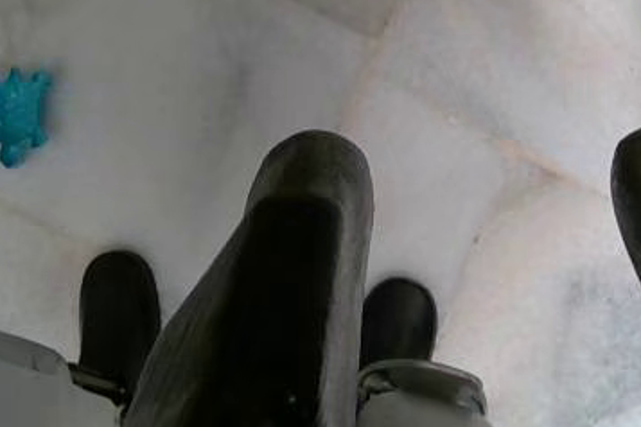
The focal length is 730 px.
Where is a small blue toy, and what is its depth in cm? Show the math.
Position in the image: (15, 103)
Opposite edges: (13, 69), (13, 167)
Span in the image = 167 - 69 = 98 px
Physical span ≈ 9.0 cm
Depth = focal length × physical span / span in the image = 730 × 9.0 / 98 = 67.0 cm
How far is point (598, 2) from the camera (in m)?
0.657
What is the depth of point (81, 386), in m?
0.441
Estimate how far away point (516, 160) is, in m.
0.643
